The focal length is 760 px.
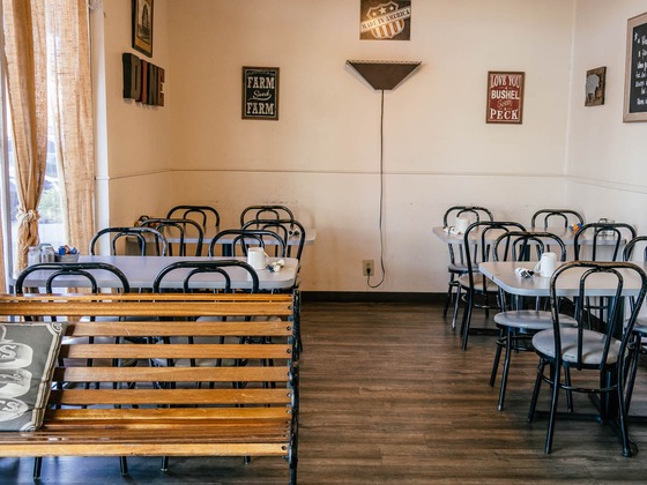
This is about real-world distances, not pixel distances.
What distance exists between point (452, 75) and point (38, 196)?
3.74 metres

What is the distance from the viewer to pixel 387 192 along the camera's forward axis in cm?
642

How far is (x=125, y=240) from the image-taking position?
16.1 ft

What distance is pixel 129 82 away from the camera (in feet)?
16.2

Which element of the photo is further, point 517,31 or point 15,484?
point 517,31

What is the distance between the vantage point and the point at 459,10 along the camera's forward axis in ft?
20.5

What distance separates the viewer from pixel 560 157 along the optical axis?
637 cm

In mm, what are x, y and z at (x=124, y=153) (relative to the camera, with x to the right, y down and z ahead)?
(-1280, -576, 4934)

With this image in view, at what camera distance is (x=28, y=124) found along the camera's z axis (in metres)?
3.62

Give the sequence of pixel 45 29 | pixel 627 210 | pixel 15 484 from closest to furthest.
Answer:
pixel 15 484 < pixel 45 29 < pixel 627 210

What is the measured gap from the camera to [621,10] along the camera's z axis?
5276 mm

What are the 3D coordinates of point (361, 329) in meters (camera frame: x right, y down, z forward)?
(0.27, 0.63, 5.51)

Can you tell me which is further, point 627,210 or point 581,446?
point 627,210

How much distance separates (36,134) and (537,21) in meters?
4.28

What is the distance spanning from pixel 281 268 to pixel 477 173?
3.04 meters

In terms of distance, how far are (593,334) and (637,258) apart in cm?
156

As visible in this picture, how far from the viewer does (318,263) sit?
6.50m

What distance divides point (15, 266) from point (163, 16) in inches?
122

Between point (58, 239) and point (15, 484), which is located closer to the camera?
point (15, 484)

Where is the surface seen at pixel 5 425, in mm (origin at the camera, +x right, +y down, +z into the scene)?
(-1006, 580, 2442)

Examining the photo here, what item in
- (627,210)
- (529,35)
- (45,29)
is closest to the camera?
(45,29)

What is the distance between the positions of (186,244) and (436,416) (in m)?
2.53

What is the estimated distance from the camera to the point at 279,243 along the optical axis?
4.85 metres
